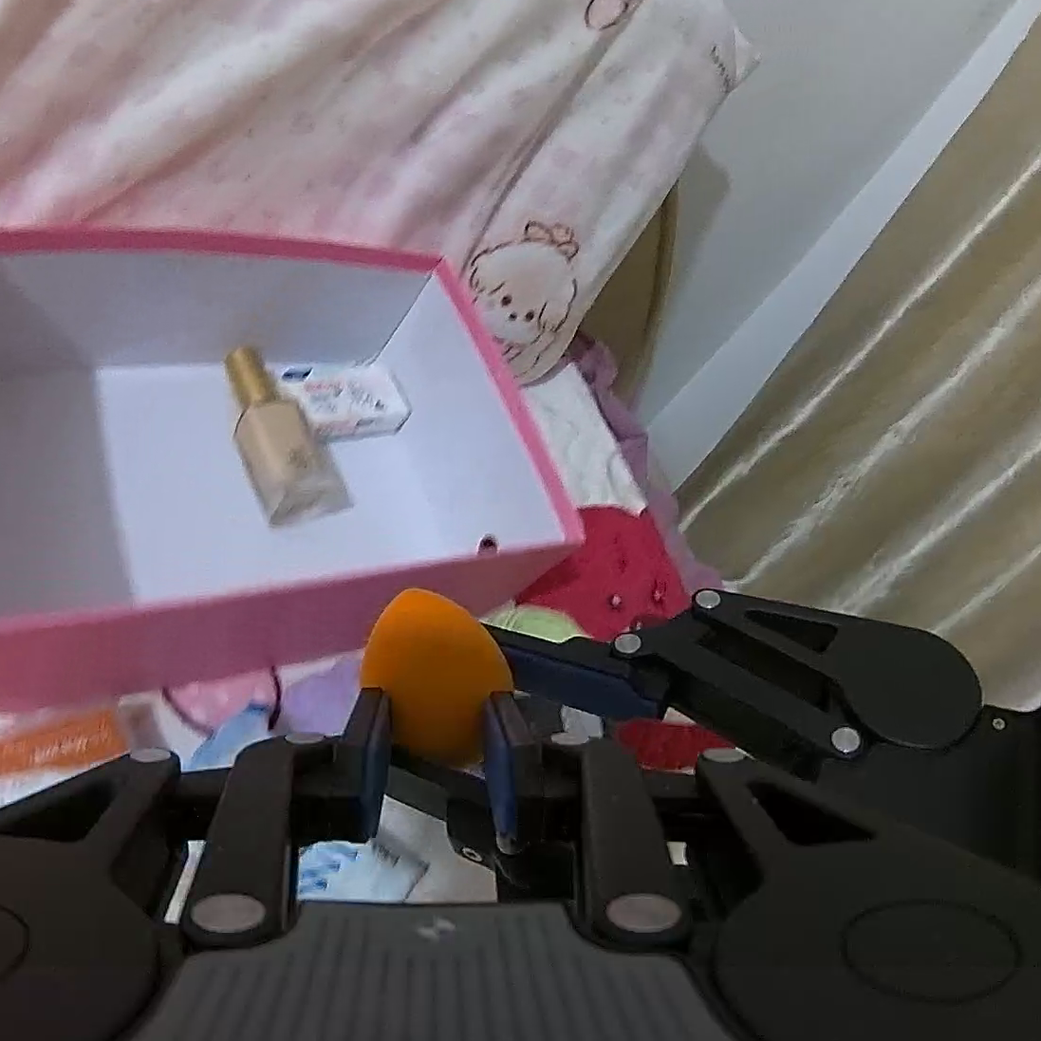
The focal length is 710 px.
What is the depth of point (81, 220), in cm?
33.0
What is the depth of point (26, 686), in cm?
24.6
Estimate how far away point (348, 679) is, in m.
0.336
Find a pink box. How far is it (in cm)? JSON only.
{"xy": [120, 559], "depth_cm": 33.9}
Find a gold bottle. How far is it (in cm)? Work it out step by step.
Pixel: (294, 477)
Edge pixels: (239, 451), (306, 421)
Size in pixels = √((306 - 239)² + (451 - 421)²) = 73 px
Physical size ≈ 4.2 cm
Distance = focal length × physical size / size in pixels = 710 × 4.2 / 73 = 40.8 cm
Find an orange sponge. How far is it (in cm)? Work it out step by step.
Pixel: (432, 653)
Edge pixels: (401, 745), (465, 610)
Size in pixels = √((465 - 401)² + (745 - 610)²) = 149 px
Physical size ≈ 3.3 cm
Distance = focal length × physical size / size in pixels = 710 × 3.3 / 149 = 15.7 cm
